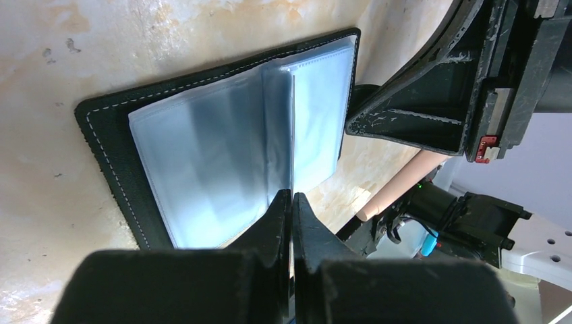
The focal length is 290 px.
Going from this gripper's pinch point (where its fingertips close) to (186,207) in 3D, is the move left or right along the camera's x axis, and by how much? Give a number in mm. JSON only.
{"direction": "left", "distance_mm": 51}

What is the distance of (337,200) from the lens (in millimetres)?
293

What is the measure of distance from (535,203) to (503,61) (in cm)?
65.4

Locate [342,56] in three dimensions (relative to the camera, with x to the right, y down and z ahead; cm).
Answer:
(3.0, -6.0, 16.6)

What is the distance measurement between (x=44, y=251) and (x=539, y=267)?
1.452ft

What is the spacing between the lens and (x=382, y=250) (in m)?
0.52

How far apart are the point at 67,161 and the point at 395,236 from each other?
445 mm

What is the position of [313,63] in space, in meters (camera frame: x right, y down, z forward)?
(0.012, -0.051, 0.150)

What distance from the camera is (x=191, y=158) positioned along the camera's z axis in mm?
130

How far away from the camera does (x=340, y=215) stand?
32.0cm

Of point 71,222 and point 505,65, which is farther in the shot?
point 505,65

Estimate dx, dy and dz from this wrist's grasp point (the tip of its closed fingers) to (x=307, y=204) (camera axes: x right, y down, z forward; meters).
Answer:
(0.007, -0.002, -0.027)

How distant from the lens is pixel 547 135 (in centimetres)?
55.7

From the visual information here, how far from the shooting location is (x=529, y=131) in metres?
0.57

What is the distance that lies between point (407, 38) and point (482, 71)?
0.10 metres

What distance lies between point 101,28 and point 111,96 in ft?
0.07

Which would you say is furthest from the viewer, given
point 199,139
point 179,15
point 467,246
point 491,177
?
point 491,177

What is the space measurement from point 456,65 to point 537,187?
24.86 inches

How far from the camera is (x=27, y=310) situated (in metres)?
0.12

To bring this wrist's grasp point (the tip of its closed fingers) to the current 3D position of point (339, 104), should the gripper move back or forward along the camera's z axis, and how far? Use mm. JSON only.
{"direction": "forward", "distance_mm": 37}

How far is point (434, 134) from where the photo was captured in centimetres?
19.8

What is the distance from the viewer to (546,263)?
32.0 centimetres

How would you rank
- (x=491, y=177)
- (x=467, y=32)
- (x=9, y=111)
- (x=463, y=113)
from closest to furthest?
(x=9, y=111) < (x=467, y=32) < (x=463, y=113) < (x=491, y=177)

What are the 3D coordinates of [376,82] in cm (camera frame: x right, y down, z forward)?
(7.0, -6.4, 23.6)

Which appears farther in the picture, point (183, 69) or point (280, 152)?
point (280, 152)

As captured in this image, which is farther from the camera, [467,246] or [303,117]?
[467,246]

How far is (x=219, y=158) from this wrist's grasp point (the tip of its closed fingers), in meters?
0.04
